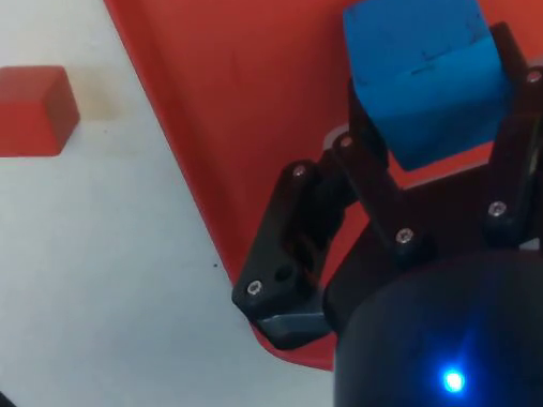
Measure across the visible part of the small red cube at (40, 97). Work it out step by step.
Real span ≈ 4.1 cm
Edge pixels: (40, 65), (40, 156)
Span in pixels = 156 − 65 = 91 px
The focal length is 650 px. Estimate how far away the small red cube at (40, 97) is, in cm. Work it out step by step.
Distance = focal length × real span / span in pixels = 650 × 4.1 / 91 = 29.3 cm
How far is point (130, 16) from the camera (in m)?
0.271
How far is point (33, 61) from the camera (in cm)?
29.2
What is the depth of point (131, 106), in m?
0.307
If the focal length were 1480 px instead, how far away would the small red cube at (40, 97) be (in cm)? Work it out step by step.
Distance = focal length × real span / span in pixels = 1480 × 4.1 / 91 = 66.7 cm
